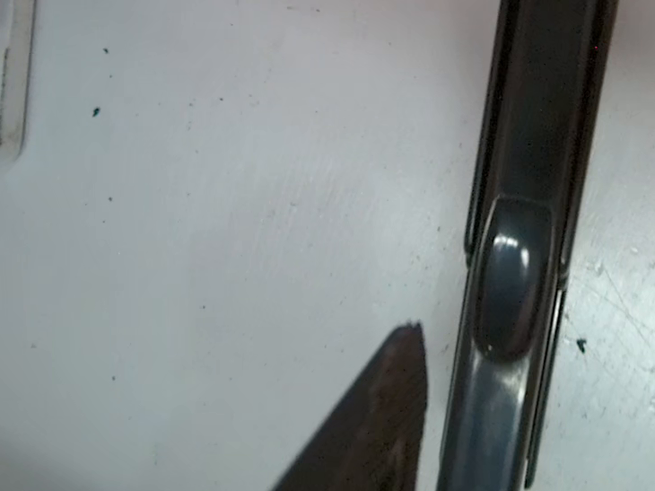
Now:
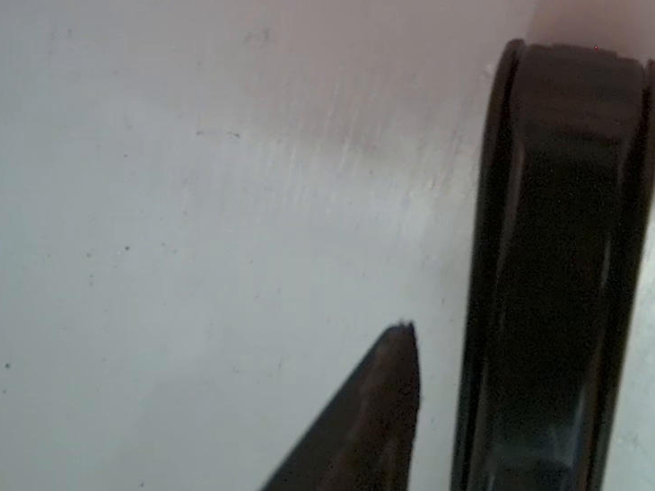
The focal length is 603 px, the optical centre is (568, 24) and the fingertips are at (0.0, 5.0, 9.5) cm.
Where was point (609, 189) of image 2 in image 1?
[584, 10]
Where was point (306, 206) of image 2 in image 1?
[362, 67]
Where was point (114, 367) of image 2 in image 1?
[196, 200]
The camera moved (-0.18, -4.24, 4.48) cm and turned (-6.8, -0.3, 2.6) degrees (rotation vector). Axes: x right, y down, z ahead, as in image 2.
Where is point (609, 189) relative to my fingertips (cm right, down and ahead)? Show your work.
In image 1: (584, 10)
Lens distortion: small
Corrected for the turn = (584, 10) rotated by (6.8, 0.3, -2.6) degrees = (585, -63)
Shift in y = -63 − 189 = -252 px
Pixels from centre = -63 − 24 = -87 px
Depth = (focal length × move down − pixels from centre × move ahead) / shift = (603 × (-4.24) − (-87) × 4.48) / (-252) = (-2556.72 − (-389.76)) / (-252) = -2166.96 / (-252) = 8.6 cm
Right of the camera ≈ 0.6 cm
Down from the camera ≈ 2.2 cm
Offset = (right, down, depth) − fingertips = (0.6, 2.2, 8.6) − (0.0, 5.0, 9.5) = (0.6, -2.8, -0.9) cm
Would closing now pinch that exact spot? no
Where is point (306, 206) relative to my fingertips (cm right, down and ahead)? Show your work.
In image 1: (362, 67)
Lens distortion: small
Corrected for the turn = (362, 67) rotated by (6.8, 0.3, -2.6) degrees = (367, 5)
Shift in y = 5 − 206 = -201 px
Pixels from centre = 5 − 24 = -19 px
Depth = (focal length × move down − pixels from centre × move ahead) / shift = (603 × (-4.24) − (-19) × 4.48) / (-201) = (-2556.72 − (-85.12)) / (-201) = -2471.6 / (-201) = 12.3 cm
Right of the camera ≈ -5.4 cm
Down from the camera ≈ 3.5 cm
Offset = (right, down, depth) − fingertips = (-5.4, 3.5, 12.3) − (0.0, 5.0, 9.5) = (-5.4, -1.5, 2.8) cm
Would closing now pinch that exact spot? no
